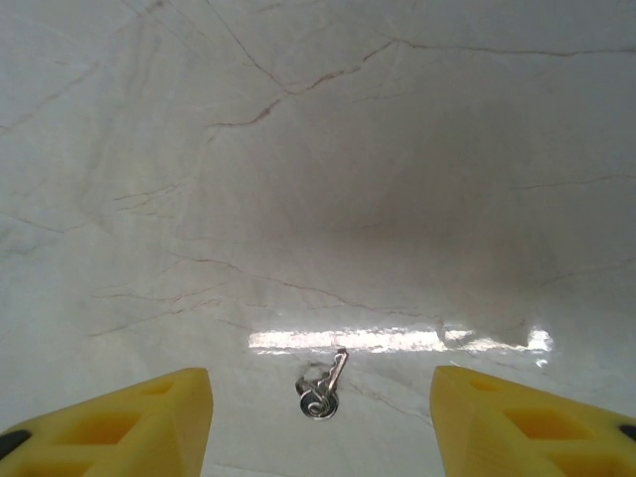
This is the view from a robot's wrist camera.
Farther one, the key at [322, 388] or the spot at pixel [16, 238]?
the spot at pixel [16, 238]
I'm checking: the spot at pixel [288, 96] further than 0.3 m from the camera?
nope
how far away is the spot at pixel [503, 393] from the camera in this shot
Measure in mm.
75 mm
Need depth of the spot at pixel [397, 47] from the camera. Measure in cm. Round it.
11 cm
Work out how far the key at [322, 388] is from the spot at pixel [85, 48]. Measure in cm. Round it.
16 cm
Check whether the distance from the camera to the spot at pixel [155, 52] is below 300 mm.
yep
